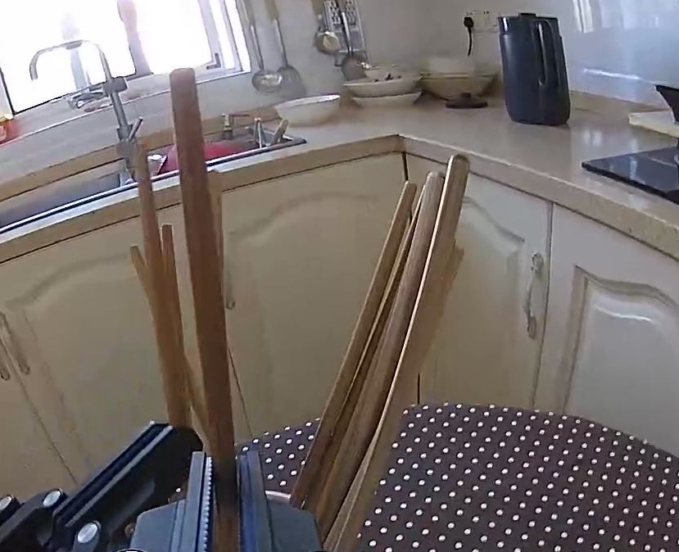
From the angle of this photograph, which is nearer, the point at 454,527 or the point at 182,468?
the point at 182,468

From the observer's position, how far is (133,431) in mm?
947

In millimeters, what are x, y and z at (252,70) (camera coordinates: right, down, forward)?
(-222, -597, 1356)

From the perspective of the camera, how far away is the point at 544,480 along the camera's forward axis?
1.003ft

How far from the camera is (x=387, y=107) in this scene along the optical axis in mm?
1321

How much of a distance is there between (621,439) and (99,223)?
2.658 feet

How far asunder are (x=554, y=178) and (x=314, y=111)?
29.10 inches

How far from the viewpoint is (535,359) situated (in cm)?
77.1

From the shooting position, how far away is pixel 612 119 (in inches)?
38.65

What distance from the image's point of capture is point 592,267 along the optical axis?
0.61 meters

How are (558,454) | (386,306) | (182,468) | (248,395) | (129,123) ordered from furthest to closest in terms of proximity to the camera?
(129,123) → (248,395) → (558,454) → (386,306) → (182,468)

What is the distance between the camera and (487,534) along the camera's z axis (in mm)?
275

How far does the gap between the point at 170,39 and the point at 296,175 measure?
2.541 ft

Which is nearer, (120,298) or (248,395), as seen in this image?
(120,298)

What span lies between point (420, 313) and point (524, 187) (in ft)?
1.99

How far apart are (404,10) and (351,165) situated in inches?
32.63

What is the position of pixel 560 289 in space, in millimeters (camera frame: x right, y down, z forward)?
(319, 10, 675)

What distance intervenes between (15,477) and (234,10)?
1.34 metres

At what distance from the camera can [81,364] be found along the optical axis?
2.816ft

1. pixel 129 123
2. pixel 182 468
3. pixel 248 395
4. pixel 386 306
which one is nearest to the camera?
pixel 182 468

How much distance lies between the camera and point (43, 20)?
114.5 cm

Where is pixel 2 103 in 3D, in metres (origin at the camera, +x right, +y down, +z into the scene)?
(-0.926, -0.539, 1.156)

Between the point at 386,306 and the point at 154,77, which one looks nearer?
the point at 386,306
